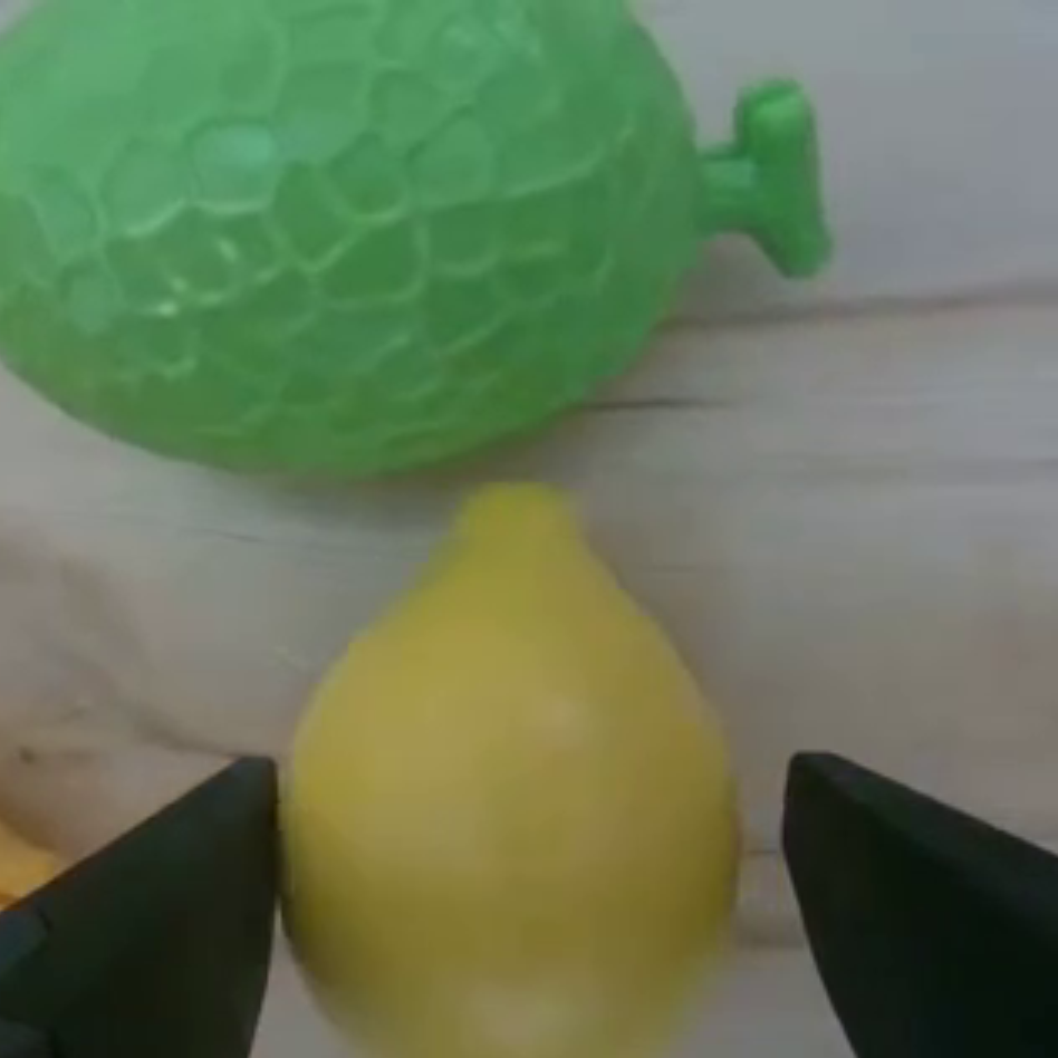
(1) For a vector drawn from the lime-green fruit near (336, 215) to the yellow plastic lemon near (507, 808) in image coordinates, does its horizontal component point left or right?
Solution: right
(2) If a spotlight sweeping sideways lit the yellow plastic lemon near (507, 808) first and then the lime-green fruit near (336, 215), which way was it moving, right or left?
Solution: left
